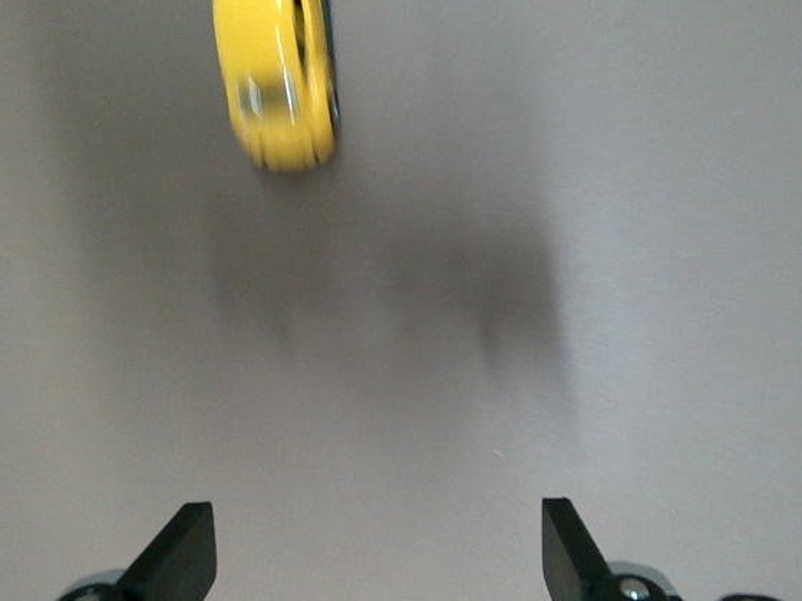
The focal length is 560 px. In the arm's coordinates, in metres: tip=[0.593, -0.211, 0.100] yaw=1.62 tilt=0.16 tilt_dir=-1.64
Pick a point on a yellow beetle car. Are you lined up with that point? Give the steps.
Yellow beetle car: pixel (271, 5)
Where the gripper would land: (427, 406)
Offset right in the picture ≈ -0.056 m
Offset up in the picture ≈ 0.177 m
Picture right, in the arm's axes = (cos(yaw), sin(yaw)) = (cos(1.62), sin(1.62)) = (-0.049, 0.999)
Picture up, in the arm's axes = (-sin(yaw), cos(yaw)) = (-0.999, -0.049)
Move = offset right · picture right + offset up · picture up = -0.056 · (-0.049, 0.999) + 0.177 · (-0.999, -0.049) = (-0.174, -0.065) m
Target = tip + move = (0.593, -0.211) + (-0.174, -0.065) = (0.419, -0.276) m
Length of the move = √((-0.174)² + (-0.065)²) = 0.186 m
Lined up (within 0.02 m)? 0.186 ≥ 0.02, so no
